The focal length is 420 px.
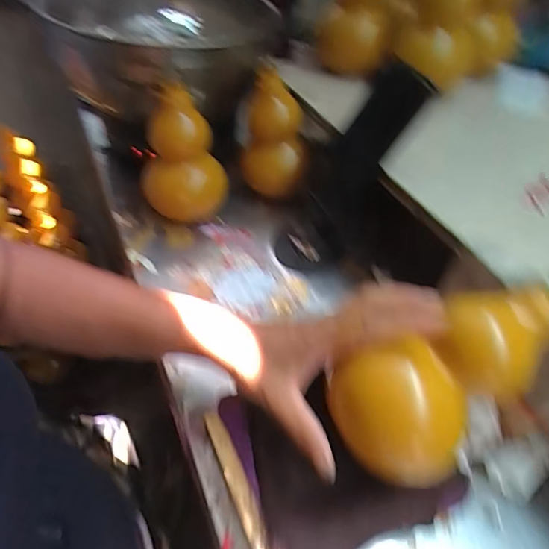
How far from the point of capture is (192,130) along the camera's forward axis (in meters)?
0.484

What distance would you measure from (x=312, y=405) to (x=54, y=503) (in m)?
0.189

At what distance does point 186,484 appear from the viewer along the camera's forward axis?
442mm

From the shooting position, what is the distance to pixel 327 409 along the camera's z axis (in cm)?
28.6

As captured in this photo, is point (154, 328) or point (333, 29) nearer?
point (154, 328)

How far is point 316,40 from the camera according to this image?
25.28 inches

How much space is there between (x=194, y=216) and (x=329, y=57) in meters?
0.368

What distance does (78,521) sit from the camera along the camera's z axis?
1.003 ft

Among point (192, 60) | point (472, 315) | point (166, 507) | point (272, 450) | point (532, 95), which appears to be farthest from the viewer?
point (532, 95)

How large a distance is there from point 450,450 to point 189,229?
15.28 inches

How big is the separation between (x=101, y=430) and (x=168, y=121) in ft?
1.148

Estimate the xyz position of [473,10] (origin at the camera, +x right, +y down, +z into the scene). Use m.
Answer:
(0.262, -0.348, 0.556)

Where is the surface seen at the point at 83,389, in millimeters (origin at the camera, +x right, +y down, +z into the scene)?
(-357, 215, 788)

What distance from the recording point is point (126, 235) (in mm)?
527

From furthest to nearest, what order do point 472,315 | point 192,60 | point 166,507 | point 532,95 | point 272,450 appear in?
point 532,95 > point 192,60 > point 166,507 > point 272,450 > point 472,315

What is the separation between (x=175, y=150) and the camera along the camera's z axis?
509mm

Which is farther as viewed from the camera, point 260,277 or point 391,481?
point 260,277

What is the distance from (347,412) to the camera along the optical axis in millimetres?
283

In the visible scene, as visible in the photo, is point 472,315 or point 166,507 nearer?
point 472,315

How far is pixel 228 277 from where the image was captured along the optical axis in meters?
0.495

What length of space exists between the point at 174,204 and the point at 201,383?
0.237 meters

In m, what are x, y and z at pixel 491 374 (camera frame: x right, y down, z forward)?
(0.141, 0.065, 0.274)

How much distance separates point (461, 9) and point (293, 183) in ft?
1.008
